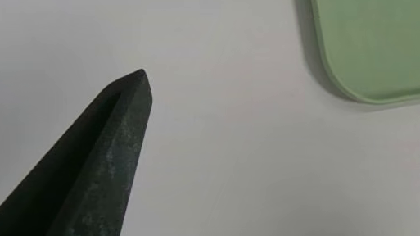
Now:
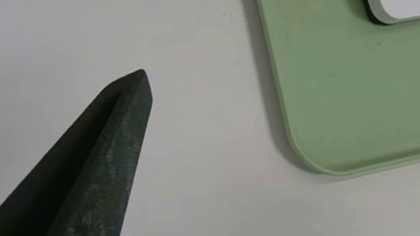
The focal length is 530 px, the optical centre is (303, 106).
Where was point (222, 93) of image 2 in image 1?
[254, 11]
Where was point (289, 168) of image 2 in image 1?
[322, 95]
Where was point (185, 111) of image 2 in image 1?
[214, 29]
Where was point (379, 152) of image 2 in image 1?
[417, 84]
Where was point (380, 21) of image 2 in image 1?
out of view
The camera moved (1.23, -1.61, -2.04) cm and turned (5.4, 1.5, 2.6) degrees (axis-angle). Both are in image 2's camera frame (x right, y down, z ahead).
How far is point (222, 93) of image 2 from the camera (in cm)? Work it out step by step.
Same point in image 1: (254, 11)
Lens distortion: small
Without the rotation = (254, 11) rotated by (-5.4, -1.5, -2.6) degrees = (238, 64)
Disparity in y = 64 − 93 = -29 px
Pixels from centre = 64 − 106 = -42 px
Depth = (focal length × move down − pixels from centre × move ahead) / disparity = (530 × (-1.61) − (-42) × (-2.04)) / (-29) = (-853.3 − 85.68) / (-29) = -938.98 / (-29) = 32.4 cm
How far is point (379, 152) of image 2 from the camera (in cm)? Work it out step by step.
Same point in image 1: (417, 84)
Lens distortion: small
Without the rotation = (417, 84) rotated by (-5.4, -1.5, -2.6) degrees = (403, 129)
Disparity in x = 403 − 379 = 24 px
Pixels from centre = 403 − 303 = 100 px
Depth = (focal length × move right − pixels from centre × move ahead) / disparity = (530 × 1.23 − 100 × (-2.04)) / 24 = (651.9 − (-204)) / 24 = 855.9 / 24 = 35.7 cm
